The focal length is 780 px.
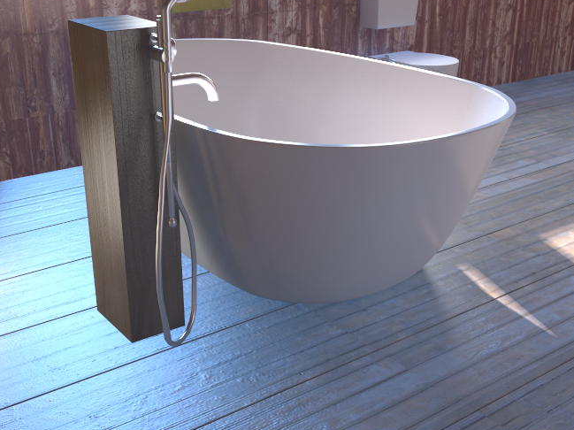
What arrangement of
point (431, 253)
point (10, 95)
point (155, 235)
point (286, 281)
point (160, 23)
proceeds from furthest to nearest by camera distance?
point (10, 95) > point (431, 253) > point (286, 281) > point (155, 235) > point (160, 23)

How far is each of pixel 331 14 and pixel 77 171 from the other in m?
1.84

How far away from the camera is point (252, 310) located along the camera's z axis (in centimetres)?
264

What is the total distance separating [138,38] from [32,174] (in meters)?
2.03

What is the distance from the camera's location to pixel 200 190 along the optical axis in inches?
98.6

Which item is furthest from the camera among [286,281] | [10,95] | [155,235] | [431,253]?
[10,95]

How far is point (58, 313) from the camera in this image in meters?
2.61

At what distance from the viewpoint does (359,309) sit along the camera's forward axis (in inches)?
104

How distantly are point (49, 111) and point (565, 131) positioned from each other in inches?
117

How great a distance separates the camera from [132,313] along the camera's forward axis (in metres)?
2.41

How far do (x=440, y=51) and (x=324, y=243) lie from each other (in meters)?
3.43

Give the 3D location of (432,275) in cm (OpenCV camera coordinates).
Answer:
(54, 22, 290)

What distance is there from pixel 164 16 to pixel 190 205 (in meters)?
0.72

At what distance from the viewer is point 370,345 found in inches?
95.8

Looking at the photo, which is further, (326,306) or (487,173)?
(487,173)

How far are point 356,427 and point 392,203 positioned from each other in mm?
664

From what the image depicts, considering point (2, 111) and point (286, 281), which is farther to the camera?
point (2, 111)

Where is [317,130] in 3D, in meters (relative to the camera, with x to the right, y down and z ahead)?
(0.14, -0.38, 3.56)

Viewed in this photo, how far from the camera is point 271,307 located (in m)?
2.66

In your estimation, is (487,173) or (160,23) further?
(487,173)

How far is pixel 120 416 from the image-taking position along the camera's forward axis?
82.2 inches

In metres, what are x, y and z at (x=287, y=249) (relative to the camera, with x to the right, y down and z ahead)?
(0.00, 0.11, 2.42)

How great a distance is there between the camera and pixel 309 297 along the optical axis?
8.50ft
